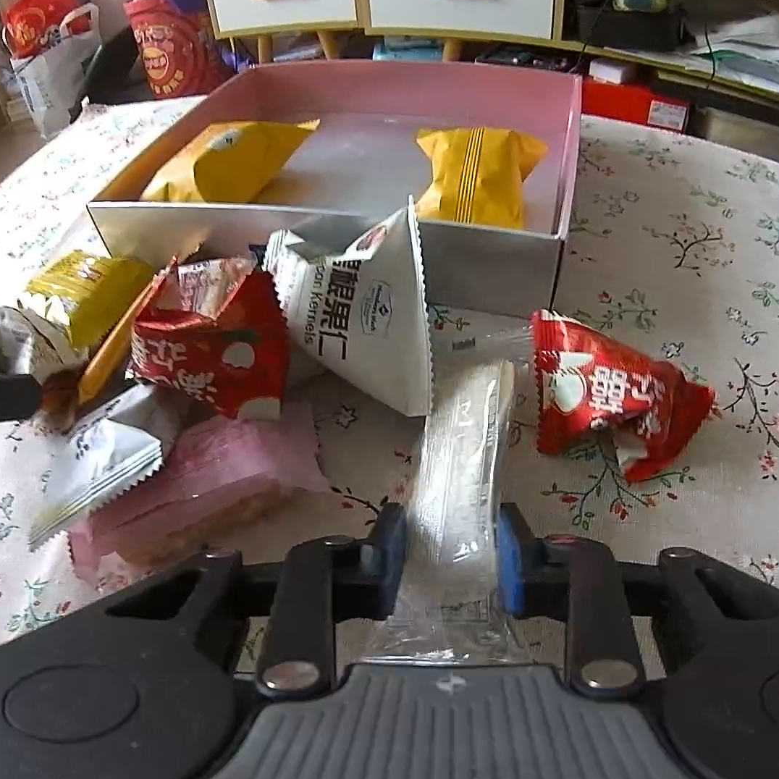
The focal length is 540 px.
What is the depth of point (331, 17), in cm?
89.4
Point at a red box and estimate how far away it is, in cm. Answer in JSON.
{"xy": [616, 100], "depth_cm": 89.1}
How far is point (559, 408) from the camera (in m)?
0.185
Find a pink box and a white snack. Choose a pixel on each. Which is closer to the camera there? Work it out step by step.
Pink box: pixel (358, 169), depth ≈ 31.4 cm
White snack: pixel (354, 306), depth ≈ 17.8 cm
Depths: 17.8 < 31.4
Closer to the camera: white snack
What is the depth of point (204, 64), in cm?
111.0
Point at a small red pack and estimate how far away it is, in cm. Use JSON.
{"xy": [209, 336], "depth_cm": 15.3}
